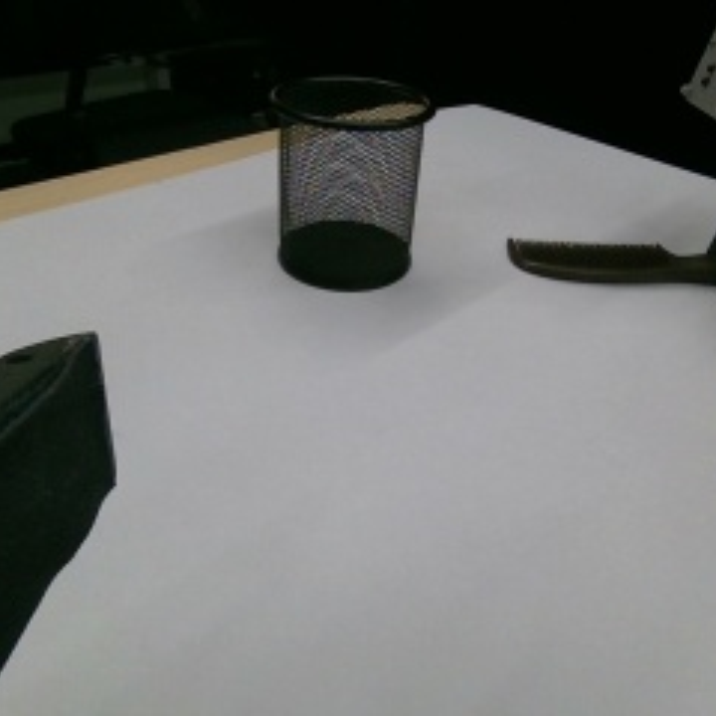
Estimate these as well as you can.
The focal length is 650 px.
What's the cup at (329, 252)'s width? In centimeters, please. Roughly is fine. -> 8
What's the depth of the cup at (329, 252) in this frame? In centimeters, please. Roughly is fine. -> 37
Can you estimate how long the cup at (329, 252) is? In centimeters, please. Roughly is fine. -> 13
